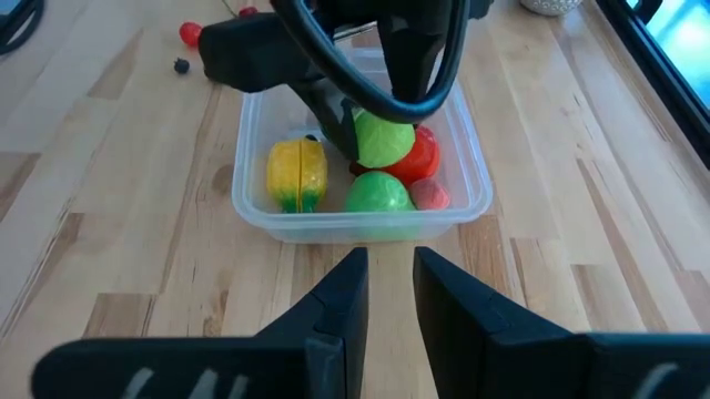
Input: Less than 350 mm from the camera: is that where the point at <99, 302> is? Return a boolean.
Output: True
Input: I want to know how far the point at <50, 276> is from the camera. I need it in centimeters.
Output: 25.4
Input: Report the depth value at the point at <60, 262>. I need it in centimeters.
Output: 26.0
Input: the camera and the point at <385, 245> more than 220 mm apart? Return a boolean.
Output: True
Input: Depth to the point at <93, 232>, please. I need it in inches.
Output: 10.8
